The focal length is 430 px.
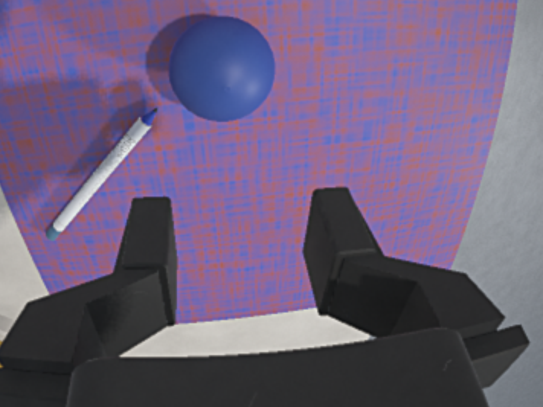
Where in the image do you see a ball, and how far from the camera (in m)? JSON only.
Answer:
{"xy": [221, 69], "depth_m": 0.190}

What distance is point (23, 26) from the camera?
0.665 feet

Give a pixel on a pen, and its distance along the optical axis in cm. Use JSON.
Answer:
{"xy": [101, 174], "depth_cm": 26.5}

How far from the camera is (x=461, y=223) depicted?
0.375 m

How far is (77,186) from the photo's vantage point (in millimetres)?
277

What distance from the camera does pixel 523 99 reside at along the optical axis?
1.060 meters

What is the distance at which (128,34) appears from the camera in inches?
8.70

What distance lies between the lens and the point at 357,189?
0.324 meters

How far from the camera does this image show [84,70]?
0.228m

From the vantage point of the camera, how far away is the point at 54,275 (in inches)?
12.83
